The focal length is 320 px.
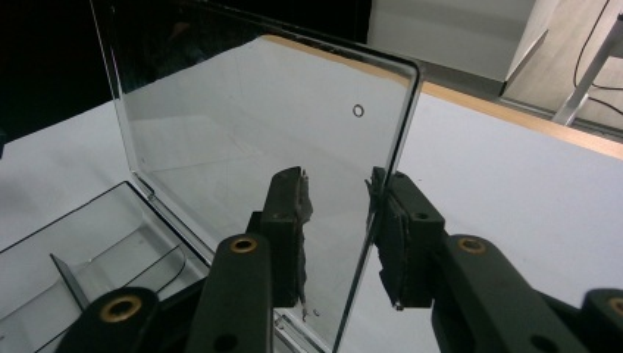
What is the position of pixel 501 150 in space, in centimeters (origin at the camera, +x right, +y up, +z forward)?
(17.6, 2.3, 29.3)

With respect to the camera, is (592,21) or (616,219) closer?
(616,219)

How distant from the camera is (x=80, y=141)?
1.093 ft

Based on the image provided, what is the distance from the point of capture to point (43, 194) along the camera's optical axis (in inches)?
10.98

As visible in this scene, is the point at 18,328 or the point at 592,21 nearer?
the point at 18,328

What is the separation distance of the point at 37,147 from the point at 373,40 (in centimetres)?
157.2

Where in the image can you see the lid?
(257,125)

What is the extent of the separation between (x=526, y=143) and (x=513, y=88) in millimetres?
1559

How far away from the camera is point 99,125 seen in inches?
13.95

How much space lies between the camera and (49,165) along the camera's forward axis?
1.008ft

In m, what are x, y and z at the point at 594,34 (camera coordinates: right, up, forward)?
(1.784, 0.890, 2.001)

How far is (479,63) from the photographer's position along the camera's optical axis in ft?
4.739

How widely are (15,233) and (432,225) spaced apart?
316 millimetres

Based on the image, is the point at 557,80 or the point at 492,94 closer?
the point at 492,94

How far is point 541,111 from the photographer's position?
4.699ft

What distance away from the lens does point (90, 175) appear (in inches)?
11.57

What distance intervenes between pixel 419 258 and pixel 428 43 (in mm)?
1645

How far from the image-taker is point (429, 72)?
60.69 inches
